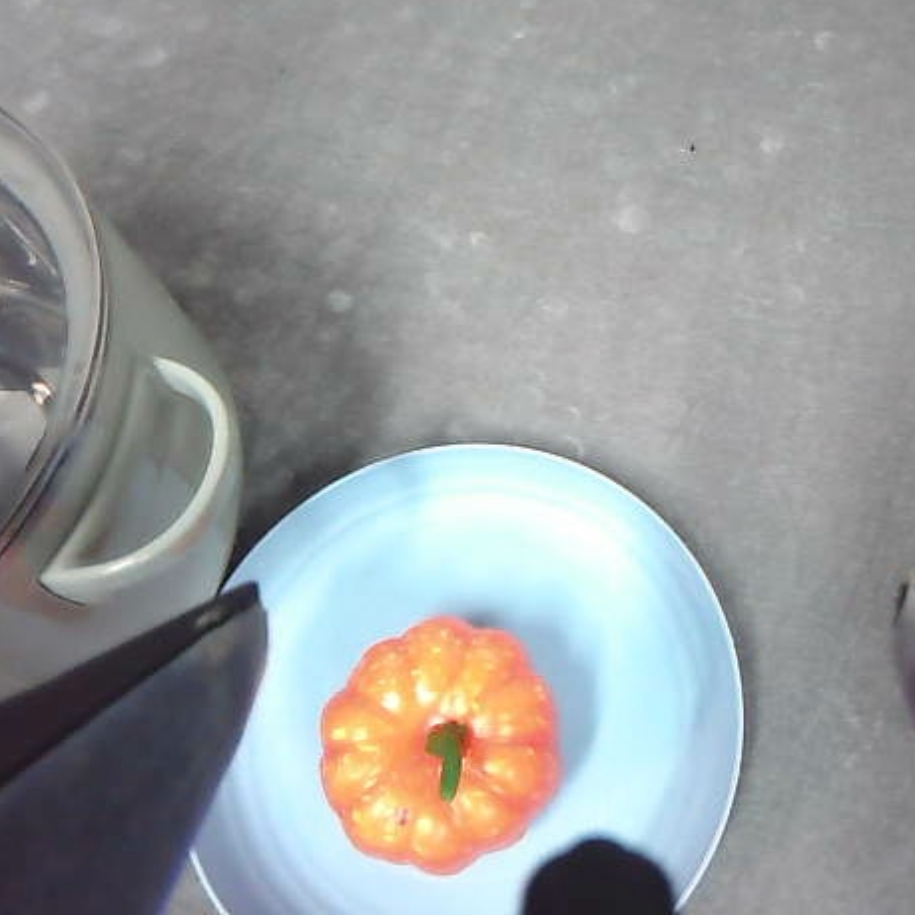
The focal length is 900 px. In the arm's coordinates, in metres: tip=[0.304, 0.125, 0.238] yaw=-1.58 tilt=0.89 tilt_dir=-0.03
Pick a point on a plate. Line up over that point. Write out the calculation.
Plate: pixel (609, 579)
Spot straight below the gripper: (560, 807)
Offset right in the image ≈ 0.017 m
Offset up in the image ≈ 0.084 m
Image right, in the arm's axes = (cos(yaw), sin(yaw)) = (cos(-1.58), sin(-1.58)) = (-0.009, -1.000)
Image up, in the arm's axes = (-sin(yaw), cos(yaw)) = (1.000, -0.009)
Move = offset right × image right + offset up × image up = 0.017 × (-0.009, -1.000) + 0.084 × (1.000, -0.009) = (0.084, -0.018) m
Target = tip + move = (0.304, 0.125) + (0.084, -0.018) = (0.388, 0.107) m
Distance to move = √(0.084² + (-0.018)²) = 0.086 m
Lined up before the move (within 0.02 m)? 0.086 ≥ 0.02, so no
